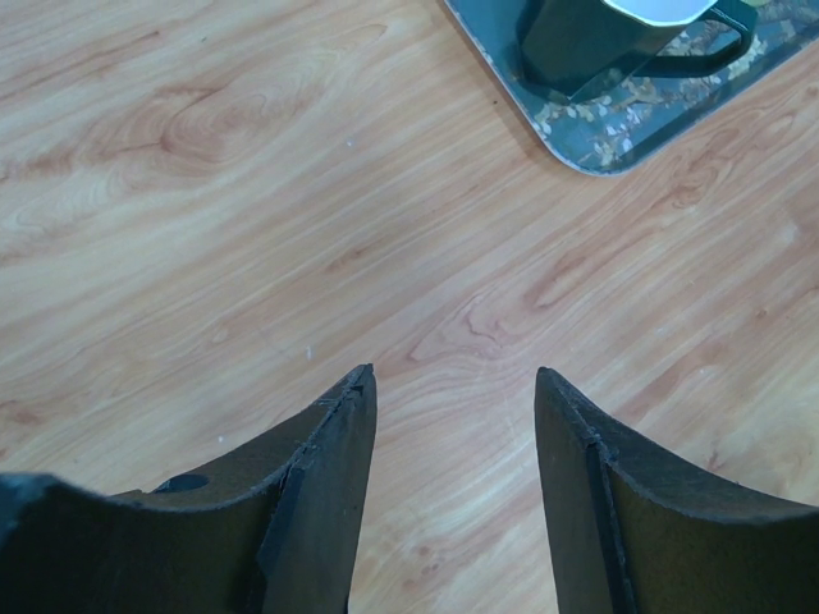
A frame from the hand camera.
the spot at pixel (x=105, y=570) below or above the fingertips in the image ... below
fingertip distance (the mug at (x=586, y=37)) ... 21.1 centimeters
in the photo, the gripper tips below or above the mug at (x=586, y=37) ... below
